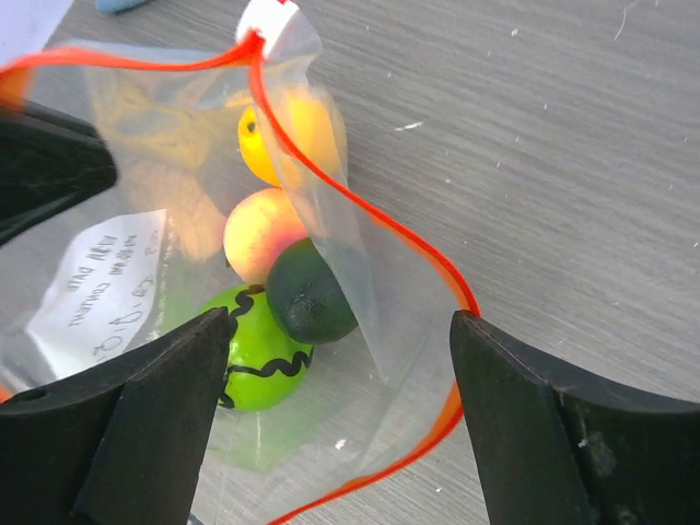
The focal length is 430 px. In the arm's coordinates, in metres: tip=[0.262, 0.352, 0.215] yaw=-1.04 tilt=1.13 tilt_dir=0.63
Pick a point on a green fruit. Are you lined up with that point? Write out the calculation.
Green fruit: at (268, 363)
Where the gripper would land if it went straight down: (394, 351)
Error right in the image ≈ -0.062 m
Error up in the image ≈ -0.012 m
Image right, in the arm's axes = (cos(yaw), sin(yaw)) = (cos(-1.04), sin(-1.04)) = (0.506, -0.862)
Image up, in the arm's axes = (-sin(yaw), cos(yaw)) = (0.862, 0.506)
Move = error right × image right + error up × image up = -0.062 × (0.506, -0.862) + (-0.012) × (0.862, 0.506) = (-0.042, 0.047) m
Goal = tip + move = (0.262, 0.352) + (-0.042, 0.047) = (0.220, 0.399) m
Distance to move = √((-0.042)² + 0.047²) = 0.063 m
Lined up (within 0.02 m)? 0.063 ≥ 0.02, so no
